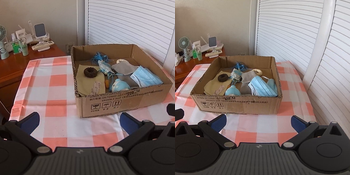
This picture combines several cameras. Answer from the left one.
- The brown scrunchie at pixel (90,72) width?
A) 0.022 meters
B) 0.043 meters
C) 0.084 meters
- B) 0.043 meters
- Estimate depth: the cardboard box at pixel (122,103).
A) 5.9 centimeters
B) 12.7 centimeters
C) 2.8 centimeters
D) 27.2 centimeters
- D) 27.2 centimeters
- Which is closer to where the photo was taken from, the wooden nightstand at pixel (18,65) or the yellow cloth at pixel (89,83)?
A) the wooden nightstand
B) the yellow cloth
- B) the yellow cloth
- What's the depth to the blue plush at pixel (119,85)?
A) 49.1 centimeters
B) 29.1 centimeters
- B) 29.1 centimeters
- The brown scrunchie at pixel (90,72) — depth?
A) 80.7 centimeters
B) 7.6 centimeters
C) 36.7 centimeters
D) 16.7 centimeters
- C) 36.7 centimeters
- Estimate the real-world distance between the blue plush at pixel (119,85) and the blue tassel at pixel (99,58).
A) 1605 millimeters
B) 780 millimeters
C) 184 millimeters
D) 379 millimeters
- C) 184 millimeters
